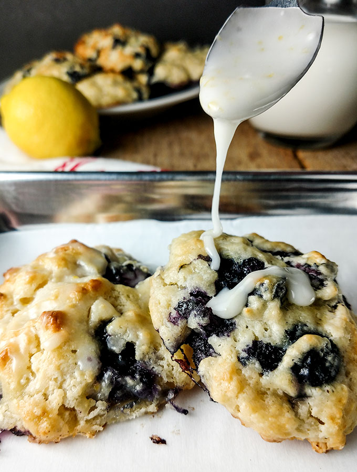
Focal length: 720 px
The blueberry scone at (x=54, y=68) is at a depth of 62.5 centimeters.
